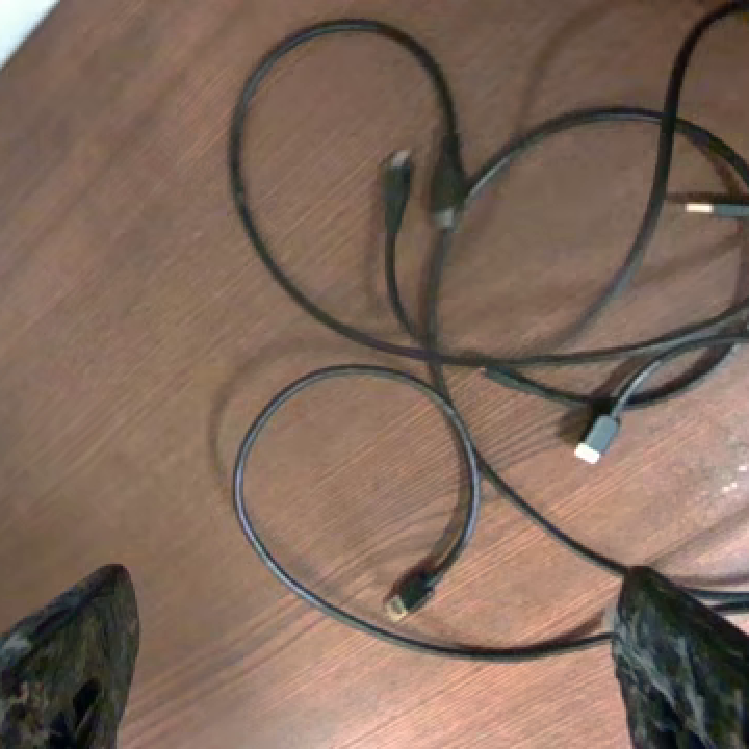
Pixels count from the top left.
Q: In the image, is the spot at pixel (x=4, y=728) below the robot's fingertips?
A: yes
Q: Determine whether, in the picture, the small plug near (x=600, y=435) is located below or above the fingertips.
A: above
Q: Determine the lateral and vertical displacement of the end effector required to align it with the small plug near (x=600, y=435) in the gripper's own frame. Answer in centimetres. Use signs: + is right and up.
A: (12.1, -10.9)
